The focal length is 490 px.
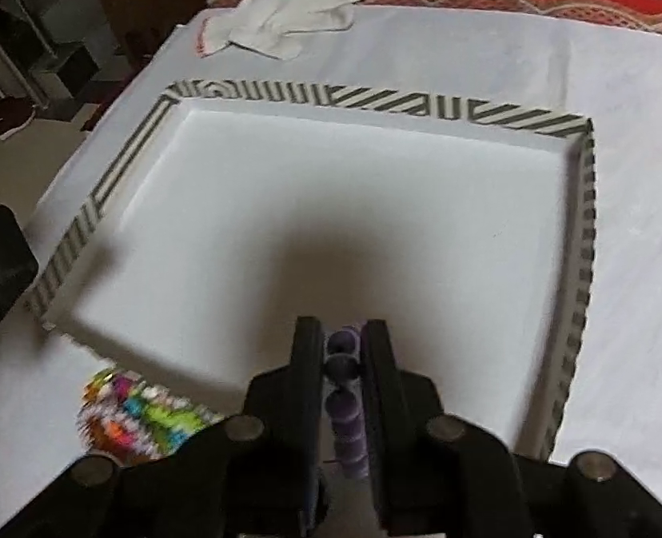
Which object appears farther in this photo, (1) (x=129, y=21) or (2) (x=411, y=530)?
(1) (x=129, y=21)

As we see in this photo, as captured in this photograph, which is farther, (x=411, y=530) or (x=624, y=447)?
(x=624, y=447)

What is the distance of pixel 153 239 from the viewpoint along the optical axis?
0.342m

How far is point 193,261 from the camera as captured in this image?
0.323 m

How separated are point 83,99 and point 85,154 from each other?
1.827 m

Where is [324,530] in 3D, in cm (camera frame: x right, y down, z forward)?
(-0.4, 13.4, 22.4)

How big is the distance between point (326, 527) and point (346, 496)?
0.78 inches

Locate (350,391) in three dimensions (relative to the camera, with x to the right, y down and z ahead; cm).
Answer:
(0.5, 3.3, 12.9)

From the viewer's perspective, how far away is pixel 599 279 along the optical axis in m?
0.252

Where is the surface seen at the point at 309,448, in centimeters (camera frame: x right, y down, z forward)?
(-0.4, 3.0, 7.8)

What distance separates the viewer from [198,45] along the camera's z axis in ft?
1.521

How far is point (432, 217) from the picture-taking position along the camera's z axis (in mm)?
295

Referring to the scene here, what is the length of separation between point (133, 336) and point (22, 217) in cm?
167.9

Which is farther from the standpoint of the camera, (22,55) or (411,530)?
(22,55)

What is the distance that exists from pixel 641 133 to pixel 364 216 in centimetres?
21.1

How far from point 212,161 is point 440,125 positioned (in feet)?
0.574

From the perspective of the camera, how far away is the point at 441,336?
0.259 metres

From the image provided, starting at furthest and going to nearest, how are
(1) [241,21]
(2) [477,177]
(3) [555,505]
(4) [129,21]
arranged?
(4) [129,21] → (1) [241,21] → (2) [477,177] → (3) [555,505]

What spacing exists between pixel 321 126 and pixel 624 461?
0.984ft

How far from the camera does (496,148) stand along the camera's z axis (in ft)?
1.008

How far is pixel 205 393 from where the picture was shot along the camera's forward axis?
0.900 ft

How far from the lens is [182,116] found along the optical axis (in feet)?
1.307

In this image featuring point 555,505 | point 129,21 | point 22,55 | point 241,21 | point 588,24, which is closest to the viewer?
point 555,505
